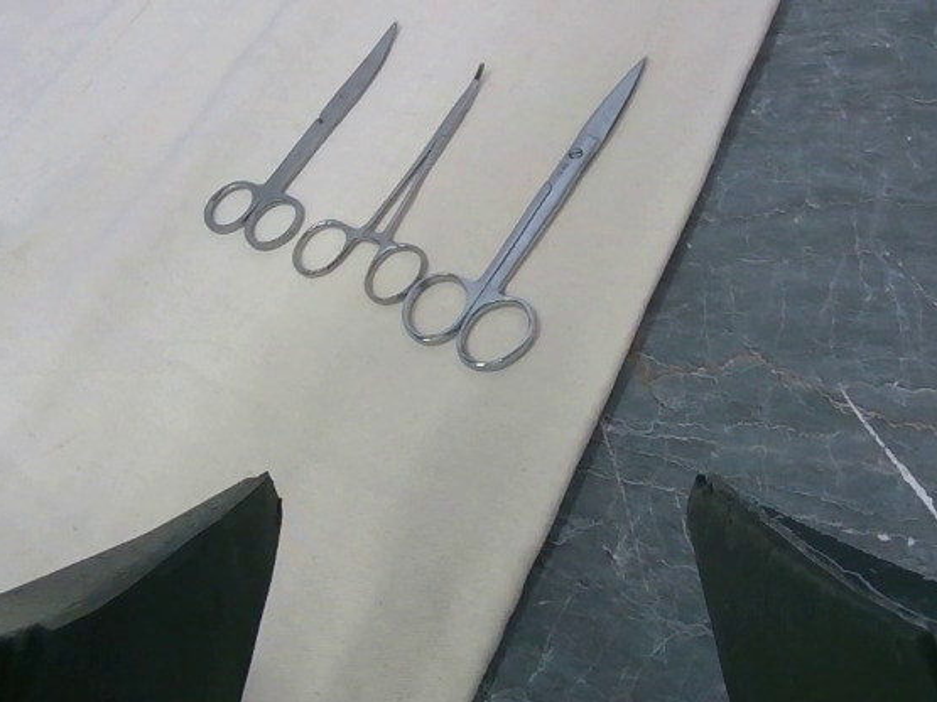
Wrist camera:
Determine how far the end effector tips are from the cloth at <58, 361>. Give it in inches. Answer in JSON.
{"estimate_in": 9.7}
